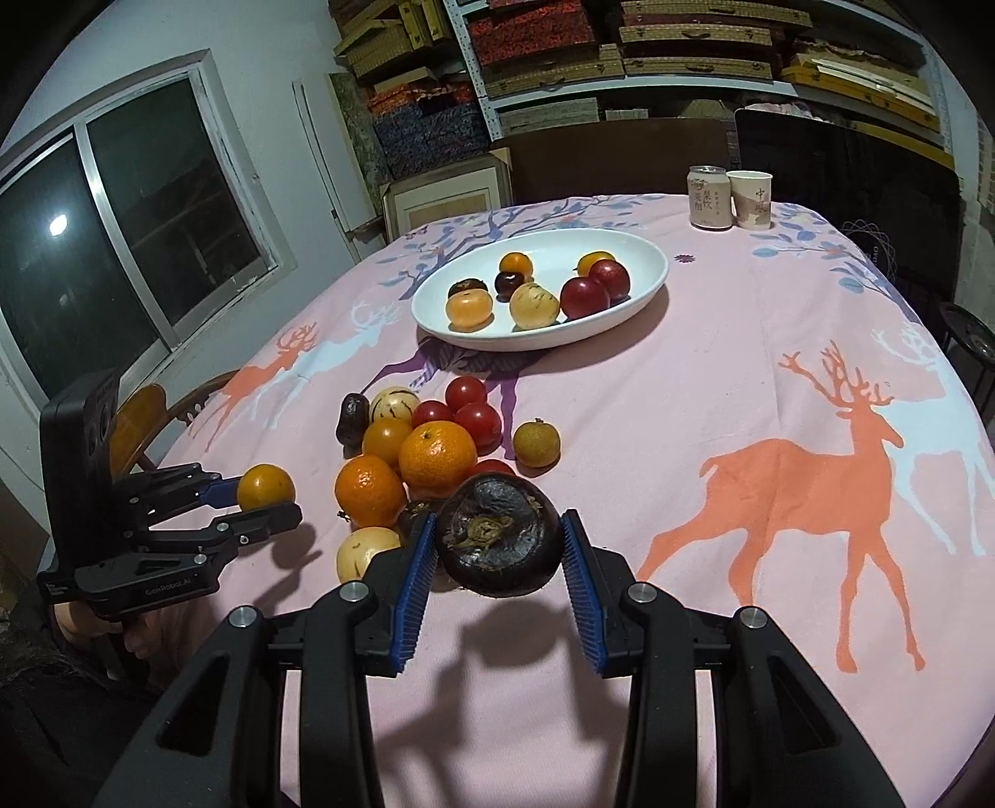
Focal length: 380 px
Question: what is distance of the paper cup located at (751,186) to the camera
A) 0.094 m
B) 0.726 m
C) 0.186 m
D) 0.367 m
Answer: D)

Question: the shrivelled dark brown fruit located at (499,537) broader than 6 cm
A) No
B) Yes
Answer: A)

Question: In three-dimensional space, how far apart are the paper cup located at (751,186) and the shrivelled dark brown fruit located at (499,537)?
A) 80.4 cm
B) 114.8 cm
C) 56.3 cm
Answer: C)

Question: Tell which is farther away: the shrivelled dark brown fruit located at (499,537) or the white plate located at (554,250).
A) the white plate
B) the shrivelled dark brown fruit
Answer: A)

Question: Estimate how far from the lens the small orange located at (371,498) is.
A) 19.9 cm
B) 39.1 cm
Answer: A)

